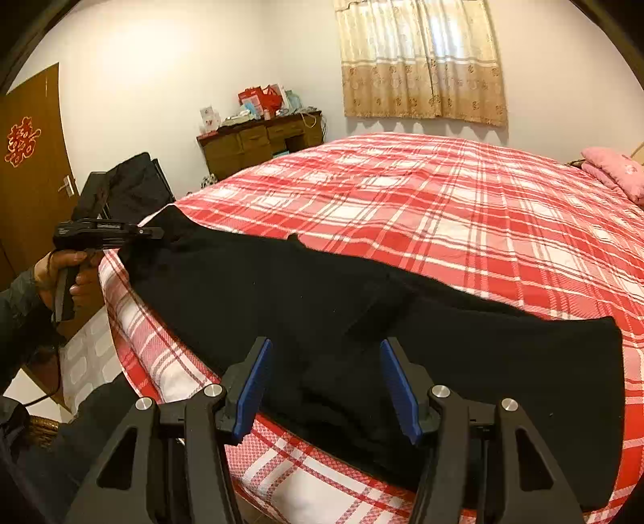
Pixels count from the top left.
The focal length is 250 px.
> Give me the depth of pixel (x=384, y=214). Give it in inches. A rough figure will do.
Roughly 13 in.
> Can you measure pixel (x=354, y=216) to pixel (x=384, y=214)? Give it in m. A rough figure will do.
Looks like 0.04 m.
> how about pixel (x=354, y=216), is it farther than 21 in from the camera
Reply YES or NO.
NO.
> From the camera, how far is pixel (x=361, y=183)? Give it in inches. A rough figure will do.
Around 19 in.
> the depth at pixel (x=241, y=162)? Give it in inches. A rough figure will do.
69 in, roughly.
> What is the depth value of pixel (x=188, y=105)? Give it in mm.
About 1603 mm.
